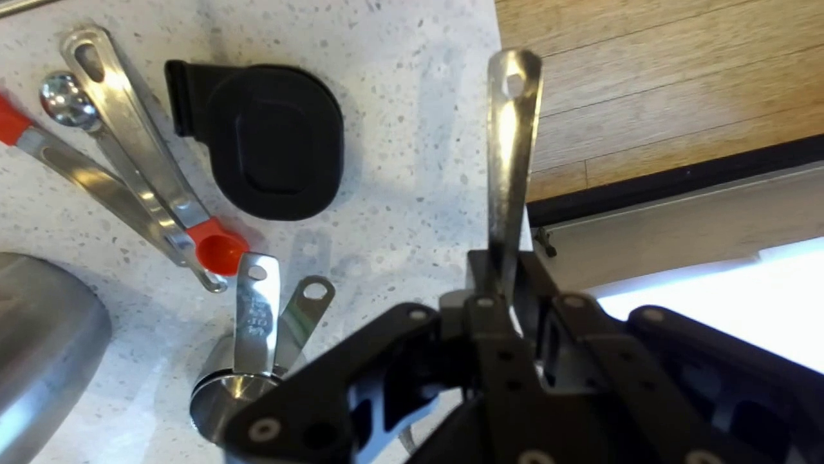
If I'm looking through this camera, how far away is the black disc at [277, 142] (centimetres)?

18.8

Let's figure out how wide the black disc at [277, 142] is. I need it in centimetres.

5.8

